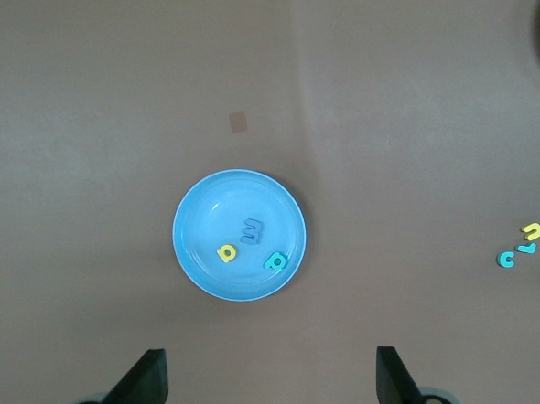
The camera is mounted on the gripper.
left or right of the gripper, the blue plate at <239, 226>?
left
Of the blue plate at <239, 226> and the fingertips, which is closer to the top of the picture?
the blue plate at <239, 226>
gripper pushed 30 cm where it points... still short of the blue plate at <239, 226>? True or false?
true
